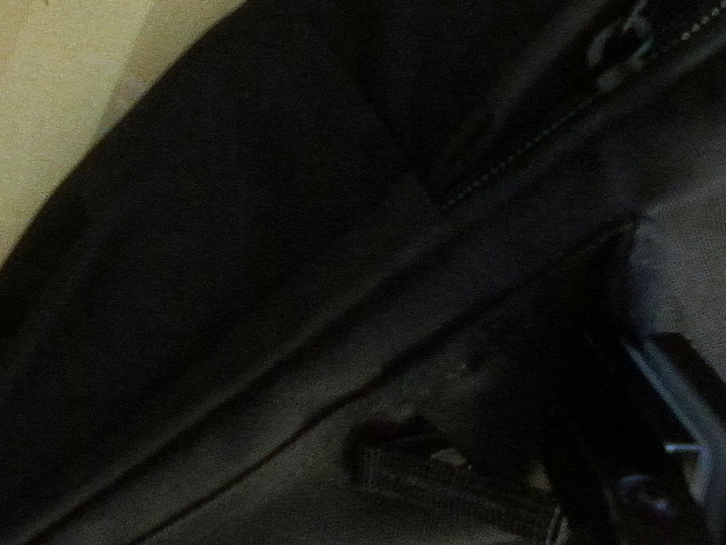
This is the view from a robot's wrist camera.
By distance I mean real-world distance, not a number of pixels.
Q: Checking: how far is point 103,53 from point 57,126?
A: Roughly 2.4 cm.
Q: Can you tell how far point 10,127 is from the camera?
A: Roughly 23.4 cm.
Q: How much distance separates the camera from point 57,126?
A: Roughly 23.8 cm.
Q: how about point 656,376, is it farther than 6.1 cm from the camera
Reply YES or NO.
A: YES.
